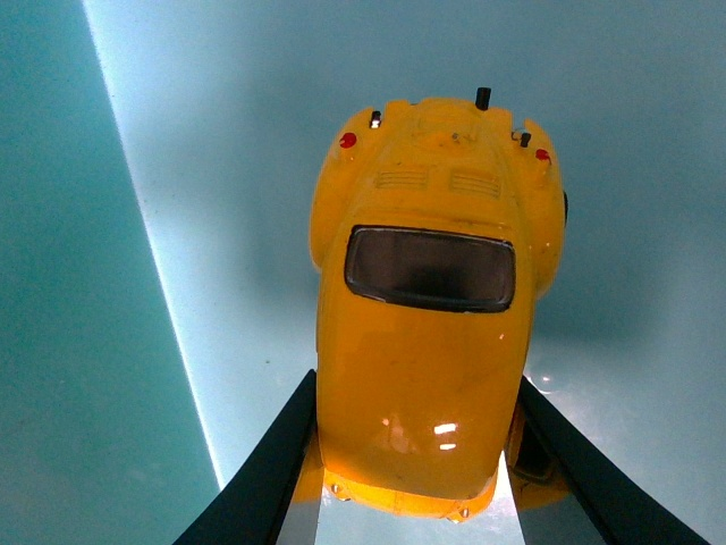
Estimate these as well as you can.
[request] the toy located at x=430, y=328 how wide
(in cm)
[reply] 3.6
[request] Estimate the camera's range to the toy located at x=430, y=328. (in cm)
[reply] 7.2
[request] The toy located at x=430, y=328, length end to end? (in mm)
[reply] 80
